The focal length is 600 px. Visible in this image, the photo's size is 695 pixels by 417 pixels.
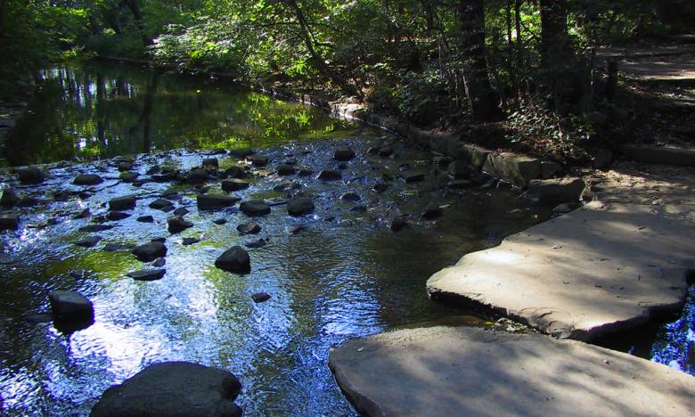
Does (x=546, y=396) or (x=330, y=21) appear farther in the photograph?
(x=330, y=21)

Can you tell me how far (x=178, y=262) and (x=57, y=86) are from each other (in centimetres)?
1786

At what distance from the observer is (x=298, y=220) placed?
21.0 ft

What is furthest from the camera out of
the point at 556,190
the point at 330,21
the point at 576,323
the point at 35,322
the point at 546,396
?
the point at 330,21

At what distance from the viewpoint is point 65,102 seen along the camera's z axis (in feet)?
53.2

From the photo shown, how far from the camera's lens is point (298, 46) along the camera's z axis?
40.3 ft

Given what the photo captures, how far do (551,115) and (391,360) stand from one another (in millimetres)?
5061

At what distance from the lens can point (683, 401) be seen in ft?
9.61

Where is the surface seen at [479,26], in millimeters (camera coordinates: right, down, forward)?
(1791, -2466, 8062)

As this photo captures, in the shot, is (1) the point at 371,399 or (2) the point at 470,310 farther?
(2) the point at 470,310

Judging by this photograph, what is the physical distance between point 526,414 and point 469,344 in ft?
2.59

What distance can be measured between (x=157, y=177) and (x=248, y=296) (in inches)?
157

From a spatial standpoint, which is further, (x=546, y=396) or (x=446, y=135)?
(x=446, y=135)

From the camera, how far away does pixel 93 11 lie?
30891 millimetres

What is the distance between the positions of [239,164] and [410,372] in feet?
20.0

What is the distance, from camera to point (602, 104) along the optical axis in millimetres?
7445

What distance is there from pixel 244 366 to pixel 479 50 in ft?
20.0

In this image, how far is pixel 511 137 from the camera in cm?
768

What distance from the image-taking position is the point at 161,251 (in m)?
5.50

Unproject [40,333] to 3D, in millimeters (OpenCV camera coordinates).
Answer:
(-2172, 886, 4215)

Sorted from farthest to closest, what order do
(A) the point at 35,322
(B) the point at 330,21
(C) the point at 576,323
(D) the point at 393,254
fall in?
(B) the point at 330,21 > (D) the point at 393,254 > (A) the point at 35,322 > (C) the point at 576,323

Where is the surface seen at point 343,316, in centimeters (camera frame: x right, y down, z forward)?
(-3, 79, 433)

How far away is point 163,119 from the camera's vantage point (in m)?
13.1
